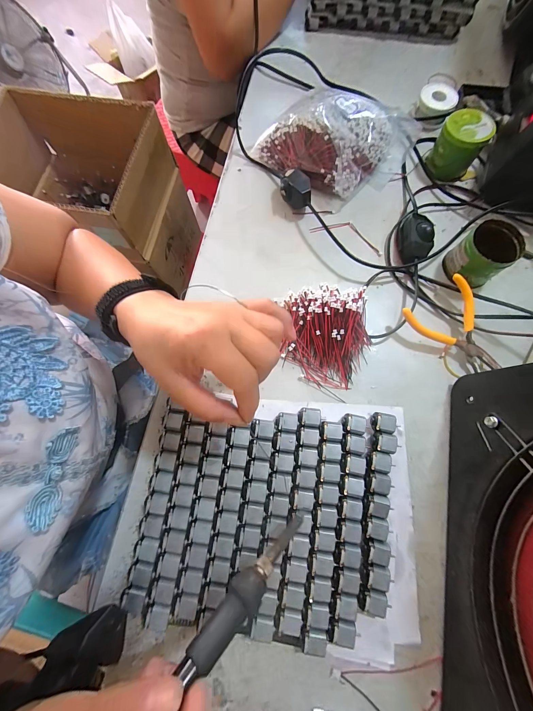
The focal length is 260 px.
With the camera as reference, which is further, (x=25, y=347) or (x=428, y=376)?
(x=428, y=376)

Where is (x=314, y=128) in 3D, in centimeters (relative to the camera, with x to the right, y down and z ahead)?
(6.0, -28.6, 33.3)

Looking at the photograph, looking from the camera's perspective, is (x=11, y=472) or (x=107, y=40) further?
(x=107, y=40)

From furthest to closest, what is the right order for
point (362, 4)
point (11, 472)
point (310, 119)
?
1. point (362, 4)
2. point (310, 119)
3. point (11, 472)

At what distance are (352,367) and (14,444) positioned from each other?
29.4 cm

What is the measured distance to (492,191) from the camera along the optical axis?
0.341 meters

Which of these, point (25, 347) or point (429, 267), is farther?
point (429, 267)

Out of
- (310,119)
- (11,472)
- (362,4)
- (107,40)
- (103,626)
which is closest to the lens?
(11,472)

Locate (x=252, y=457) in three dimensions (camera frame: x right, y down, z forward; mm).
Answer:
(-14, 102, 266)

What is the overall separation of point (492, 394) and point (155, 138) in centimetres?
59.7

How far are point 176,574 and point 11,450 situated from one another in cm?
17.8

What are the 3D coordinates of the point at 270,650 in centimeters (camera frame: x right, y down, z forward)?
(0.3, 26.6, 23.9)

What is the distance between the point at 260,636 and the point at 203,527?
0.328 feet

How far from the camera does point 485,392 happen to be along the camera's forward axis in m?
0.253

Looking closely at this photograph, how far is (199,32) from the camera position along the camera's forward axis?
0.475 m

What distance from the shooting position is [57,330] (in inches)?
7.44

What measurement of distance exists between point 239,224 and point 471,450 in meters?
0.373

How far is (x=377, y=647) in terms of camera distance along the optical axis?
0.776ft

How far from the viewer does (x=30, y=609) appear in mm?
319

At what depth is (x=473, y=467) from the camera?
24.7 centimetres

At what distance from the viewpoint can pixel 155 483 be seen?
0.856 feet

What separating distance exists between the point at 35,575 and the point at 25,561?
0.013 m

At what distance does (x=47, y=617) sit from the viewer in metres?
0.318
